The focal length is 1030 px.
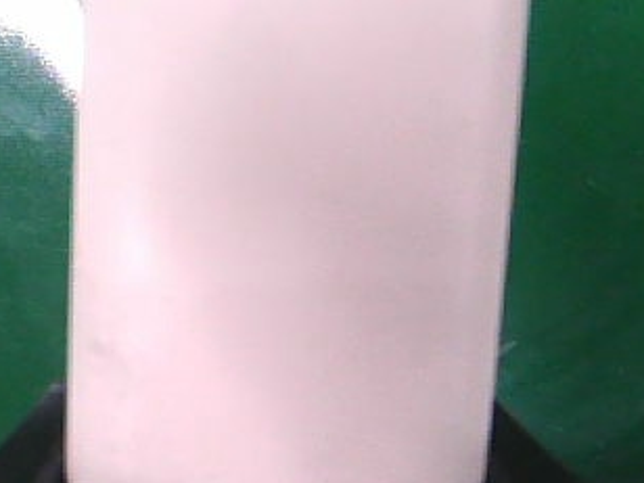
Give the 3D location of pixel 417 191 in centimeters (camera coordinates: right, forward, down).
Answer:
(0.8, 8.8, -0.4)

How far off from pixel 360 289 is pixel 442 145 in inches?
0.55

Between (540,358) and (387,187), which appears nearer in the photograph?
(387,187)

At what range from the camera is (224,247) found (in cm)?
8.4

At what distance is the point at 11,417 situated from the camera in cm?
29.3

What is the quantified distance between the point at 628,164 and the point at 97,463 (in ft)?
0.73

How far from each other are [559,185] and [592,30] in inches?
1.66

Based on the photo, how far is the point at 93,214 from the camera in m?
0.09

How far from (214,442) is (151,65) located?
32mm

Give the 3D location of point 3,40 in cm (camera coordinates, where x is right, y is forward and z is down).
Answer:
(-8.7, 27.7, -5.5)

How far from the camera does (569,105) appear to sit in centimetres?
28.2

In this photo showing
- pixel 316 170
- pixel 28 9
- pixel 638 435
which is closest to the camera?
pixel 316 170

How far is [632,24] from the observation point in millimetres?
279

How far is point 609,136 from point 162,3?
0.727ft

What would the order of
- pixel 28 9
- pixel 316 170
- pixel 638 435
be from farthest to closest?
pixel 638 435
pixel 28 9
pixel 316 170

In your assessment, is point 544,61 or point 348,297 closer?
point 348,297

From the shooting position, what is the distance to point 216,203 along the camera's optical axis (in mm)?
83

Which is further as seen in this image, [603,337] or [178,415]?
[603,337]

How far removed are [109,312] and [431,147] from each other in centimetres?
3.2

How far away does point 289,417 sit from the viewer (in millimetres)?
88

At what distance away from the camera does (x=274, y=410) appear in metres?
0.09

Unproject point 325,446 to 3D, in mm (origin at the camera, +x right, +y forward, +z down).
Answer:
(0, 90, 18)

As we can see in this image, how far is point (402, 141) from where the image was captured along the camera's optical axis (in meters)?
0.09
